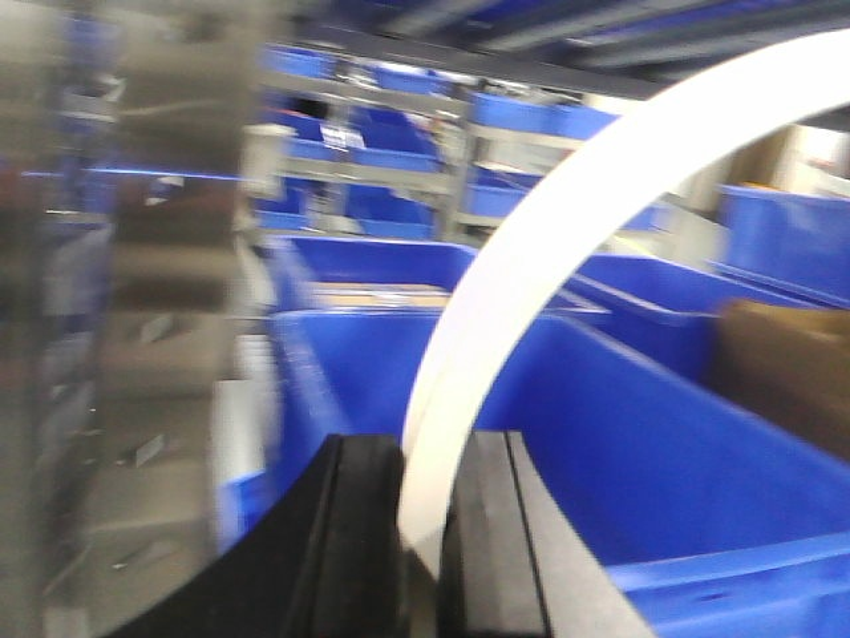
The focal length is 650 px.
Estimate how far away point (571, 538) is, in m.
0.090
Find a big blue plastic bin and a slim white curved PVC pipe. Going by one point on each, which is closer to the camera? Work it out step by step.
Big blue plastic bin: at (789, 238), depth ≈ 124.1 cm
Slim white curved PVC pipe: at (731, 105), depth ≈ 9.9 cm
Depths: 9.9 < 124.1
Closer: slim white curved PVC pipe
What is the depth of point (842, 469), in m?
0.426
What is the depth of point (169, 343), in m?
0.267
